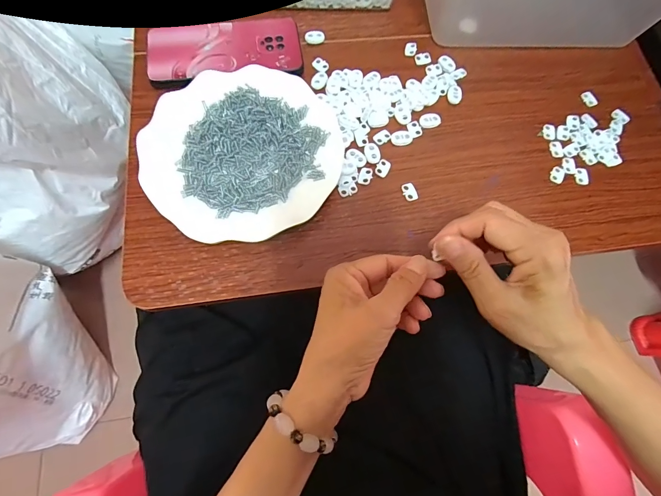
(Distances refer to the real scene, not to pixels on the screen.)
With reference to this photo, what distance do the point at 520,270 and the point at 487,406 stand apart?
0.232m

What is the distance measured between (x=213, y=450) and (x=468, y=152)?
16.89 inches

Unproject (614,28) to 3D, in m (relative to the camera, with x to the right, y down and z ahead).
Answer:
(0.346, -0.267, 0.421)

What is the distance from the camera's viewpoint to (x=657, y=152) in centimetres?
36.9

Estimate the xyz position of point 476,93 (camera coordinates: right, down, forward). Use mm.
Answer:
(165, -175, 389)

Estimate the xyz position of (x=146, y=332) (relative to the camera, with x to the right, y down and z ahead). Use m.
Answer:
(-0.218, 0.100, 0.408)

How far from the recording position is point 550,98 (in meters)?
0.388

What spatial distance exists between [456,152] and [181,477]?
1.464 feet

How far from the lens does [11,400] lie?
1.844 ft

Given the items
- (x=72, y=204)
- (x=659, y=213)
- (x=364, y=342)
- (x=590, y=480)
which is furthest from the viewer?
(x=72, y=204)

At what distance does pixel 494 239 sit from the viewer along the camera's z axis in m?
0.233

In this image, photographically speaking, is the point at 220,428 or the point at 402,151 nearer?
the point at 402,151

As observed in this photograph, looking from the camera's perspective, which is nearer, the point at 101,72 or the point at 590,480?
the point at 590,480

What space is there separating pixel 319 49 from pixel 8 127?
0.433 metres

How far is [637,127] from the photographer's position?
1.247 ft

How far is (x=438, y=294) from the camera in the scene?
0.261 m

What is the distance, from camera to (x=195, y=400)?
0.388m

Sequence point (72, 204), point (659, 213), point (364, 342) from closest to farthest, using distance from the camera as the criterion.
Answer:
point (364, 342) < point (659, 213) < point (72, 204)

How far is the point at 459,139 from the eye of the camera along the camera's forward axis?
0.371 m

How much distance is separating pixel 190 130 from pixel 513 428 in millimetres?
467

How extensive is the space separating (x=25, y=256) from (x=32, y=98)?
10.77 inches

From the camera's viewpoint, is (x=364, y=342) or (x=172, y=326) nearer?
(x=364, y=342)

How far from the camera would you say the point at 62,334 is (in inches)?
24.19
